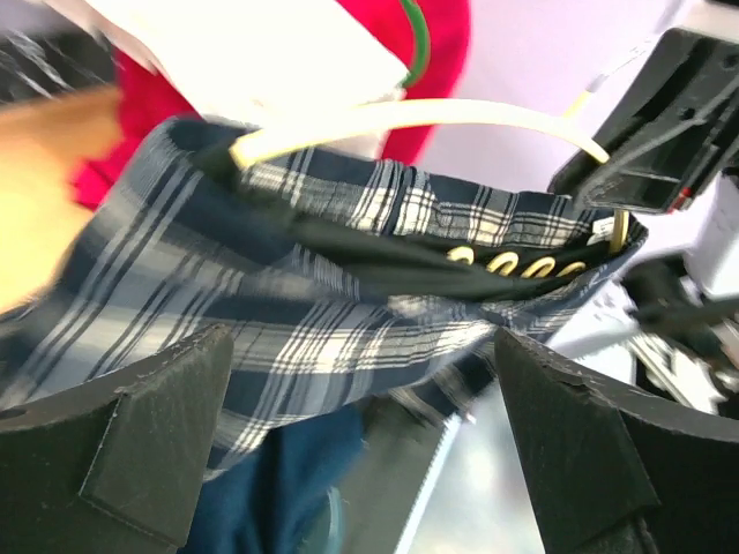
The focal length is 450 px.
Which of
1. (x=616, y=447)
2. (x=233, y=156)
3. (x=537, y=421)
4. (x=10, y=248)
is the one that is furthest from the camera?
(x=10, y=248)

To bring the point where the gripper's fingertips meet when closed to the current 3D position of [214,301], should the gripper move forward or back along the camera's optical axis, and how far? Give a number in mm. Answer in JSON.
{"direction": "forward", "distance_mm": 82}

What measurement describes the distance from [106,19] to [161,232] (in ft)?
1.132

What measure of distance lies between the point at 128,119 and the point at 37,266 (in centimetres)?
24.8

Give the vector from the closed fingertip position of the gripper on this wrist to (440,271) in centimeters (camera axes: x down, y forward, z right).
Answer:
(-2.5, 13.4, 4.5)

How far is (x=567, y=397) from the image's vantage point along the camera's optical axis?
0.098 metres

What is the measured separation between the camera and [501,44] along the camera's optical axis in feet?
2.393

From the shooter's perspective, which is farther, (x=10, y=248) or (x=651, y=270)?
(x=651, y=270)

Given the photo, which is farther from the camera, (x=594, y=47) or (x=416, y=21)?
(x=594, y=47)

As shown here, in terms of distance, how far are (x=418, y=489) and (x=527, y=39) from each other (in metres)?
0.710

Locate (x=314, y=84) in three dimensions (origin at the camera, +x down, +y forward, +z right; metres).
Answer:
(-0.187, 0.427, -0.054)

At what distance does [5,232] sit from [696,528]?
626 millimetres

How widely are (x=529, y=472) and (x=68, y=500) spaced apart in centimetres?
10.3

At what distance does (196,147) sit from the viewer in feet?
0.630

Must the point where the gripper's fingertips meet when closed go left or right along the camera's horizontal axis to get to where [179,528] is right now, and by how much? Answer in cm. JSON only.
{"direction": "left", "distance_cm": 4.4}

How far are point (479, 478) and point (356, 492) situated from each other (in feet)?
0.825

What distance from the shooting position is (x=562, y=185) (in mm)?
280

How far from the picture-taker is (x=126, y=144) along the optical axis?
59.8 cm

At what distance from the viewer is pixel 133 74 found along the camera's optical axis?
0.599 m

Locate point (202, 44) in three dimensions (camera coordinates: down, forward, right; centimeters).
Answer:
(-21.9, 41.2, -15.6)

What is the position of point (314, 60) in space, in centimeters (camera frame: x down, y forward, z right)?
(-20.6, 41.7, -5.3)

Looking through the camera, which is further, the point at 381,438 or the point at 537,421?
the point at 381,438

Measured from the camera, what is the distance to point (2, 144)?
0.525 m

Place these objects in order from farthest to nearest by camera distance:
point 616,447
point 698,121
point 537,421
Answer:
1. point 698,121
2. point 537,421
3. point 616,447

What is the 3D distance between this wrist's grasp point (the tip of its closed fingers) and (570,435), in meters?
0.071

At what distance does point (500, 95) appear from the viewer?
0.768 m

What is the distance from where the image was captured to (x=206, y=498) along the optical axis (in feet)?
1.269
